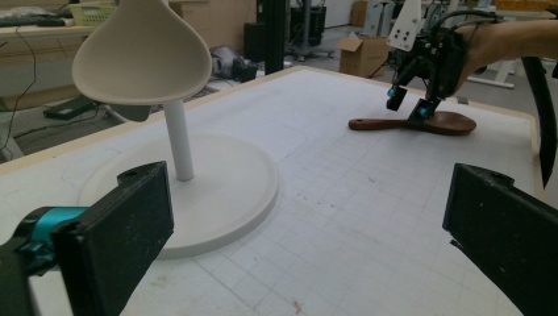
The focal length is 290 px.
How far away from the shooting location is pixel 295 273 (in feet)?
0.76

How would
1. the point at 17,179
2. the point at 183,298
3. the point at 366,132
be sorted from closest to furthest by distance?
the point at 183,298, the point at 17,179, the point at 366,132

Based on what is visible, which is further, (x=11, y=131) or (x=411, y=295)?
(x=11, y=131)

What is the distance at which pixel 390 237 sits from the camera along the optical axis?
0.27 metres

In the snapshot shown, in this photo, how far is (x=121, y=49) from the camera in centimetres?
19.2

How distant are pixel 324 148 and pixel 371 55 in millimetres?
2776

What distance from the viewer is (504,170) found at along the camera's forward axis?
0.38 m

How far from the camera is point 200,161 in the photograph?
34.8 centimetres

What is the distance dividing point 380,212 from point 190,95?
22.0 centimetres

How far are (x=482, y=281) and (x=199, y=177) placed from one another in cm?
28.2

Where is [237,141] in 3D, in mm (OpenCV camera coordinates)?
(-57, -22, 392)

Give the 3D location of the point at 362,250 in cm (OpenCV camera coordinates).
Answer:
(7.4, 8.3, 25.3)

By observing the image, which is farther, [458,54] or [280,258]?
[458,54]

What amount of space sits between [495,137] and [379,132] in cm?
19.1

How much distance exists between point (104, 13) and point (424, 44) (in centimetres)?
141.3

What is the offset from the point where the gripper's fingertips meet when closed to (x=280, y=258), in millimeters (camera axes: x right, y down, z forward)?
(-8, 79, 130)

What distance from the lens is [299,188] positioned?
32.6 centimetres

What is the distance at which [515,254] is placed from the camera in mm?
66

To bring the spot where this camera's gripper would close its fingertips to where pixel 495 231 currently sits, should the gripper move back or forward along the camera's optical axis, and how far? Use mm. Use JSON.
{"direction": "back", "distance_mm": 41}

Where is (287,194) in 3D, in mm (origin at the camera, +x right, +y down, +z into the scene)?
(9, 41, 318)

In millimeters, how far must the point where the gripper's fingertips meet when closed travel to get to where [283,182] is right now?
224

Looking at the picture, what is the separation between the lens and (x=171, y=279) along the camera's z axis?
22.3 cm

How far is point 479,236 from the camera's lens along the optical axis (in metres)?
0.08

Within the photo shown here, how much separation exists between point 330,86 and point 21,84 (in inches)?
66.68

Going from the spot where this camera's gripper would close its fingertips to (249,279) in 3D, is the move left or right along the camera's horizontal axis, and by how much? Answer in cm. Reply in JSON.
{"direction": "left", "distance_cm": 3.3}

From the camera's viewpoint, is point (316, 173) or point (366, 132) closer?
point (316, 173)

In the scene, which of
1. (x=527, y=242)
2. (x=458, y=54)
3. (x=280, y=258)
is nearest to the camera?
(x=527, y=242)
